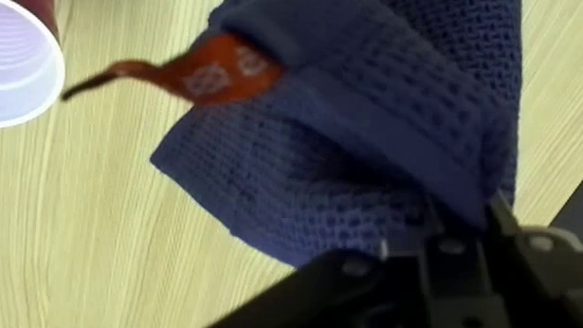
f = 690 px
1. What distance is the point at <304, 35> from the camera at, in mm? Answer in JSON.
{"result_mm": 154}
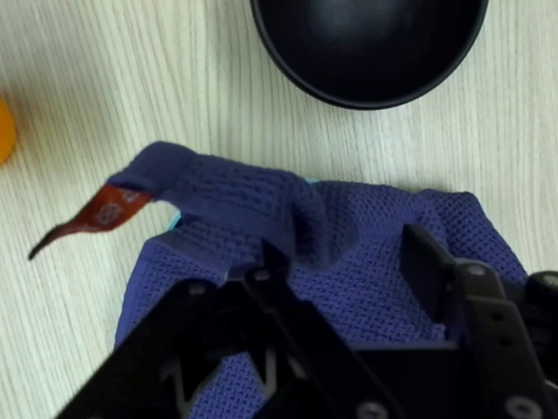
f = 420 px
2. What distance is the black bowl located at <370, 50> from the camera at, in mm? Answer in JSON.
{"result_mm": 269}
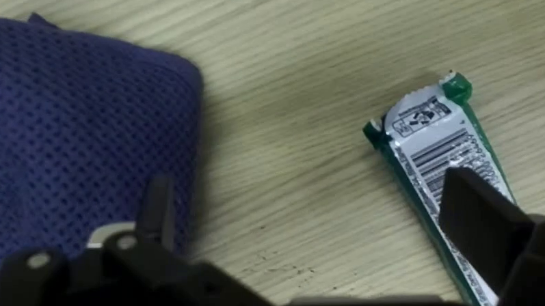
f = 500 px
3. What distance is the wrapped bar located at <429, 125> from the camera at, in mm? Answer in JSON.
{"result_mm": 221}
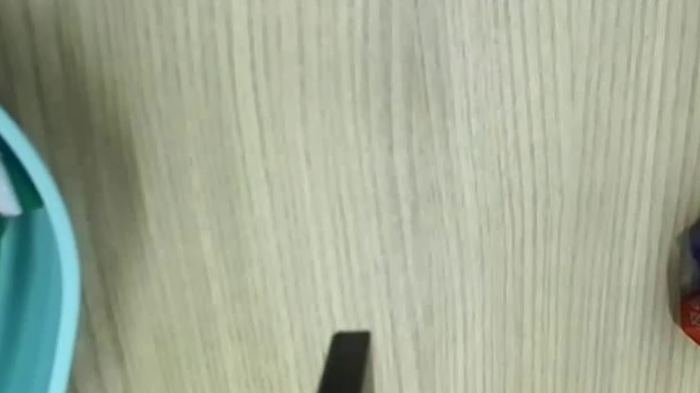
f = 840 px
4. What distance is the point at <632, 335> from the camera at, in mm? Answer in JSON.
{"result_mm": 290}
